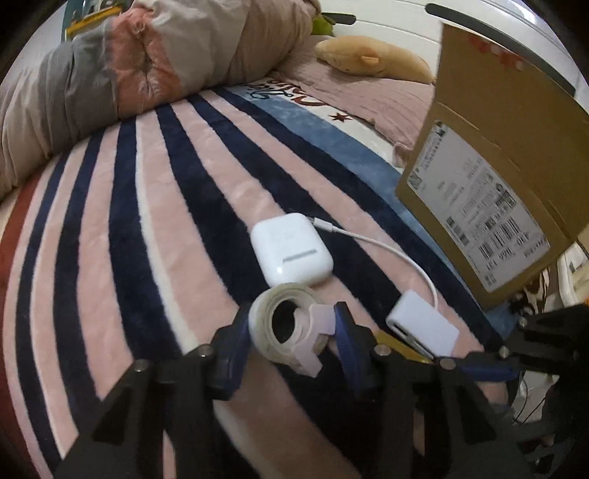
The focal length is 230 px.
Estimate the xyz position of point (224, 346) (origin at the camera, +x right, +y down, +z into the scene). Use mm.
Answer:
(-28, 39, 82)

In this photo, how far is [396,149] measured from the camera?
23.9cm

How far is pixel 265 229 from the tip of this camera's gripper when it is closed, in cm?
5.2

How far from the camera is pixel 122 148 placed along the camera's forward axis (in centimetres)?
22.2

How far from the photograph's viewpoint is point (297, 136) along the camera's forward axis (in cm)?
25.8

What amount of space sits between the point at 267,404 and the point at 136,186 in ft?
0.697

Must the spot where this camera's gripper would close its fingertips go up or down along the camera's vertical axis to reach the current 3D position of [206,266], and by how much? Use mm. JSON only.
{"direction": "up", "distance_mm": 24}

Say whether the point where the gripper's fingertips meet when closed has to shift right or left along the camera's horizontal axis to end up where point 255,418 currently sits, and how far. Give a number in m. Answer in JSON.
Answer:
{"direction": "left", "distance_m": 0.019}

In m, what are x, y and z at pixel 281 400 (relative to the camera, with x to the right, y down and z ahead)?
(-0.006, 0.076, 0.095)

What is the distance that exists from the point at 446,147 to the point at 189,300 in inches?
8.30

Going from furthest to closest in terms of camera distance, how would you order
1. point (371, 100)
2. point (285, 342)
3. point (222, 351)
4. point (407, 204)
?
1. point (371, 100)
2. point (407, 204)
3. point (285, 342)
4. point (222, 351)

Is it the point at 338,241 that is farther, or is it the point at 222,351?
the point at 338,241

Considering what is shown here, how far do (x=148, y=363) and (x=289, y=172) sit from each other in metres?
0.191

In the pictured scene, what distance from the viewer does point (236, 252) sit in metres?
0.146

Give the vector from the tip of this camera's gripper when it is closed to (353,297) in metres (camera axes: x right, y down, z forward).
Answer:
(0.038, -0.004, 0.007)

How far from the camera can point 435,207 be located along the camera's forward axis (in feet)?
0.551

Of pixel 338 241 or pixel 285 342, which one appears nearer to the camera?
pixel 285 342

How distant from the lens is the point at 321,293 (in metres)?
0.137

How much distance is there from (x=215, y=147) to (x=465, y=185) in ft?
0.812

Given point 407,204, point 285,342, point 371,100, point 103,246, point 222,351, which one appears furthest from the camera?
point 371,100

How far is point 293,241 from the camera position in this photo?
0.449 feet

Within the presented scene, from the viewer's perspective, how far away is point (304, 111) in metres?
0.317

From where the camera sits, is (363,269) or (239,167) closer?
(363,269)

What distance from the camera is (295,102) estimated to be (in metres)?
0.341

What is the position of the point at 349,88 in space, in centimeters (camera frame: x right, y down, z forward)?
(9.9, -28.9, 32.1)

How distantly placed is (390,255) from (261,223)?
0.324ft

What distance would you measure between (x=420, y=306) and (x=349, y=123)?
0.290 m
